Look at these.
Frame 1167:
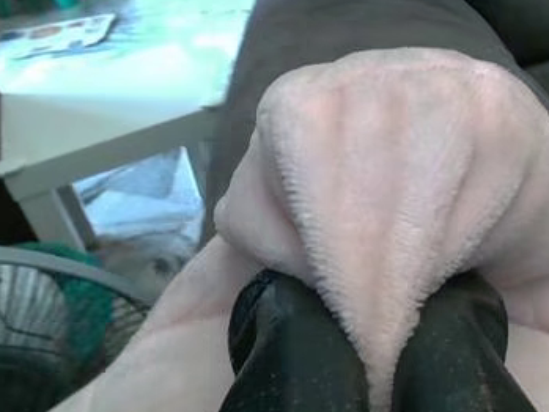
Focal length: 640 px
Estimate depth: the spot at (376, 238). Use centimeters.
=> The range from the camera to the spot at (376, 238) is 7.5 centimetres.
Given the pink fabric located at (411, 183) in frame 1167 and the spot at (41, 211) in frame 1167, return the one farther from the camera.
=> Of the pink fabric located at (411, 183) in frame 1167 and the spot at (41, 211) in frame 1167, the more distant from the viewpoint is the spot at (41, 211) in frame 1167.
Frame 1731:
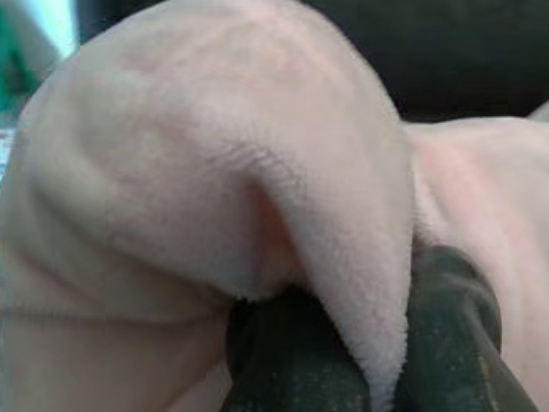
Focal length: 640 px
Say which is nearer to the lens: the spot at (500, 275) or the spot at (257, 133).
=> Depth-wise, of the spot at (500, 275) and the spot at (257, 133), the nearer is the spot at (257, 133).
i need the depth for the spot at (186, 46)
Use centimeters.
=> The camera is separated from the spot at (186, 46) by 8.2 centimetres.
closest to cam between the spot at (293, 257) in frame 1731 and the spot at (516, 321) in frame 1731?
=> Checking the spot at (293, 257) in frame 1731 against the spot at (516, 321) in frame 1731, the one with less depth is the spot at (293, 257) in frame 1731.
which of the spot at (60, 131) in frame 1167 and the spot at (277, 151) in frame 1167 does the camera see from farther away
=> As for the spot at (60, 131) in frame 1167 and the spot at (277, 151) in frame 1167, the farther away is the spot at (60, 131) in frame 1167.
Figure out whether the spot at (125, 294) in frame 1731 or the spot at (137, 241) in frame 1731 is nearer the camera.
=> For the spot at (137, 241) in frame 1731 versus the spot at (125, 294) in frame 1731, closer to the camera is the spot at (137, 241) in frame 1731.
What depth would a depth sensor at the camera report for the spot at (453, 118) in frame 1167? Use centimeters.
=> The distance between the camera and the spot at (453, 118) in frame 1167 comes out to 8.6 centimetres.
